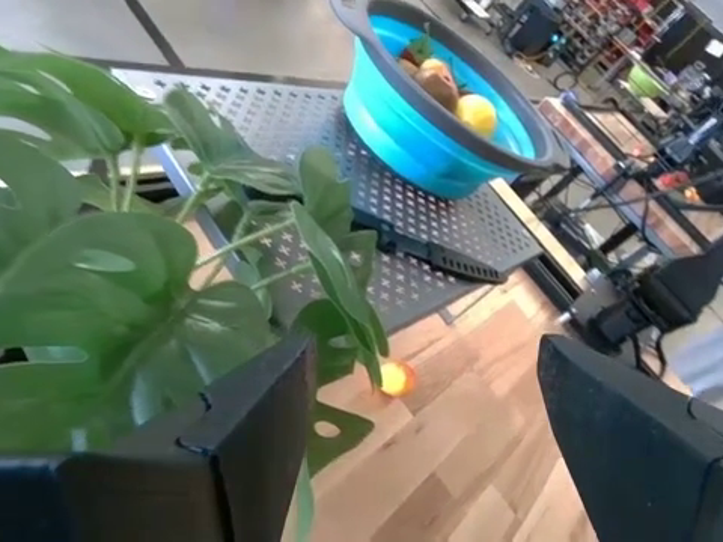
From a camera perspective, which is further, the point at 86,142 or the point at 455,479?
the point at 455,479

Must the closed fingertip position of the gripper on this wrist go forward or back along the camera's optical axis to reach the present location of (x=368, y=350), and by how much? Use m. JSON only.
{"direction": "forward", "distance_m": 0.074}

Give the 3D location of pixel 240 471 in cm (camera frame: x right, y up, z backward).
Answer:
(-1.6, -2.7, -6.5)

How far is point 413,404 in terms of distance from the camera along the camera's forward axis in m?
0.452

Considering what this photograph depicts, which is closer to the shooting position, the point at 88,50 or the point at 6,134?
the point at 6,134

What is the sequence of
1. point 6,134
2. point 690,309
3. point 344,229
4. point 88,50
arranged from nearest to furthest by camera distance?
point 6,134, point 344,229, point 690,309, point 88,50

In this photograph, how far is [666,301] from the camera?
61.9 centimetres

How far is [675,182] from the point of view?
5.681 ft

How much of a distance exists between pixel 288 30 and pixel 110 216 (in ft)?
10.477

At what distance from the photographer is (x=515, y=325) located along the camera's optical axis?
0.630 metres

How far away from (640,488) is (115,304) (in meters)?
0.121

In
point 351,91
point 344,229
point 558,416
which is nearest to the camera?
point 558,416

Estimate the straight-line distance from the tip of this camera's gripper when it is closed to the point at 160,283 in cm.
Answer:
7.7

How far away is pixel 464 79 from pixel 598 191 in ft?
4.444

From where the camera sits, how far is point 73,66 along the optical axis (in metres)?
0.160

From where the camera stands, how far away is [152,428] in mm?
65

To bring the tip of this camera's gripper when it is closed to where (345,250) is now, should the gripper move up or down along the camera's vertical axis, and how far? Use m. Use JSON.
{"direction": "up", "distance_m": 0.029}

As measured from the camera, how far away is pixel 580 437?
0.085 metres

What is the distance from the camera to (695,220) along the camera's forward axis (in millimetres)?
1667

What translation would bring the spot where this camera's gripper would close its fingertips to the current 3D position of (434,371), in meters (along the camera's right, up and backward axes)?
(0.060, -0.082, -0.386)

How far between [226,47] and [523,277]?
7.290 feet

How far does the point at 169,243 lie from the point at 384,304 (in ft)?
0.588

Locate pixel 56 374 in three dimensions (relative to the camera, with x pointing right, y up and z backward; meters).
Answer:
(-0.072, -0.025, -0.118)

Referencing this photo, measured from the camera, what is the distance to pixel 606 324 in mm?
679

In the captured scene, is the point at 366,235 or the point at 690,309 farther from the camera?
the point at 690,309

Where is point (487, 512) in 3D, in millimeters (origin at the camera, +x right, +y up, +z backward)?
(110, -212, -418)

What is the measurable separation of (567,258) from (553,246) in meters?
0.036
